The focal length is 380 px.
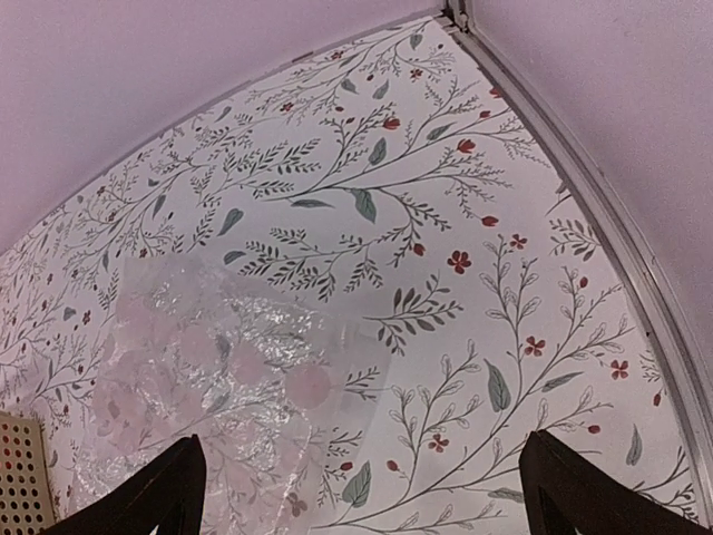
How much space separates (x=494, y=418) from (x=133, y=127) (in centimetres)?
54.9

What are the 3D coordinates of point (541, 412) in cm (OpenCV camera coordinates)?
(11.5, 9.2, 20.7)

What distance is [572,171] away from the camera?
269 mm

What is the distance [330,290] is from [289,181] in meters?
0.118

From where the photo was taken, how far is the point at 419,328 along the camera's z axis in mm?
252

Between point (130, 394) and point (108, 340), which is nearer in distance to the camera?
point (130, 394)

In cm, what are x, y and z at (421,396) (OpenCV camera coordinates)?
(4.1, 8.4, 23.3)

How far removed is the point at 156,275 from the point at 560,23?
44.1 centimetres

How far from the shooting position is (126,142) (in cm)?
46.1

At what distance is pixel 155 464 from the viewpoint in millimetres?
75

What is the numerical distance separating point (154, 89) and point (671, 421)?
2.047 feet

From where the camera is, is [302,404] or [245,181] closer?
[302,404]

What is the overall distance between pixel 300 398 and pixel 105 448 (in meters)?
0.223

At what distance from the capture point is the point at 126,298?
344 mm

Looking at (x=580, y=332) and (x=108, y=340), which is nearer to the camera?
(x=580, y=332)

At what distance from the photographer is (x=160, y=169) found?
41.2 cm

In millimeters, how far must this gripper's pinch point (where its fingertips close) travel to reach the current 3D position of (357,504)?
159

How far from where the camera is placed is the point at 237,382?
27.3cm

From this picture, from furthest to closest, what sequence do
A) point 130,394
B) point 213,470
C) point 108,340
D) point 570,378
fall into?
point 108,340 > point 130,394 > point 213,470 > point 570,378

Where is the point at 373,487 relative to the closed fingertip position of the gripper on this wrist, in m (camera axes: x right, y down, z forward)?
(0.009, 0.091, 0.123)

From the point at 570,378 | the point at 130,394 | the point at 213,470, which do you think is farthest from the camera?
the point at 130,394

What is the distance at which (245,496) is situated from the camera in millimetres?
235

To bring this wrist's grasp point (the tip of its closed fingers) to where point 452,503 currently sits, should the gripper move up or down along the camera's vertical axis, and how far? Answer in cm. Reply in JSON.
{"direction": "down", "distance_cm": 9.5}

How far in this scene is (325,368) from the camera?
258 mm

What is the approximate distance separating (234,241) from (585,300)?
287mm

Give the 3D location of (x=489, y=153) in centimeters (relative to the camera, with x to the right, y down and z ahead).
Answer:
(10.8, -9.2, 29.1)

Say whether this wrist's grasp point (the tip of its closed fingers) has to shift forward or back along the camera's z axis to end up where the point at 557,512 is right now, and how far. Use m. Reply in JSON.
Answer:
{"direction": "back", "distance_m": 0.019}
